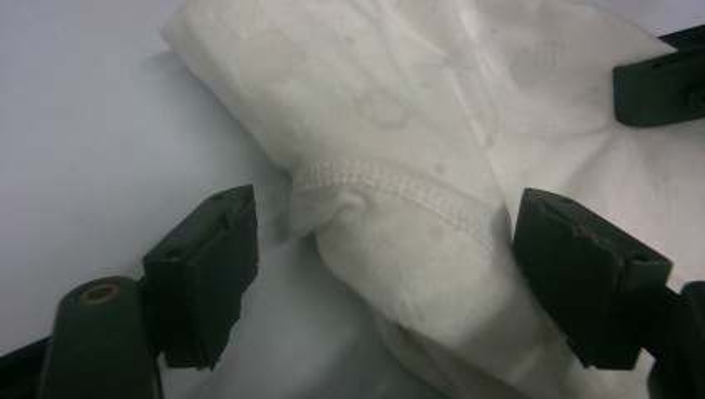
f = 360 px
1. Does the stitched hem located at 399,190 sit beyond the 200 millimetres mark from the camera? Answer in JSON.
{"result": false}
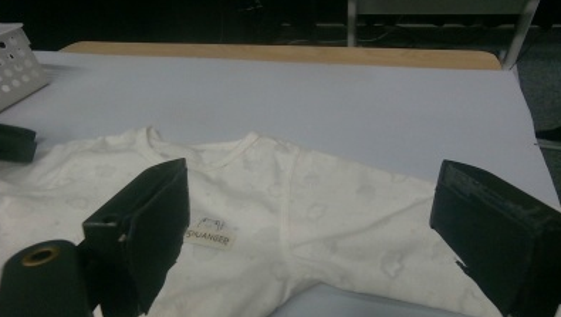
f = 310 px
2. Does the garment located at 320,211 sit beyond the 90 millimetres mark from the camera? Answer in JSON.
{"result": true}
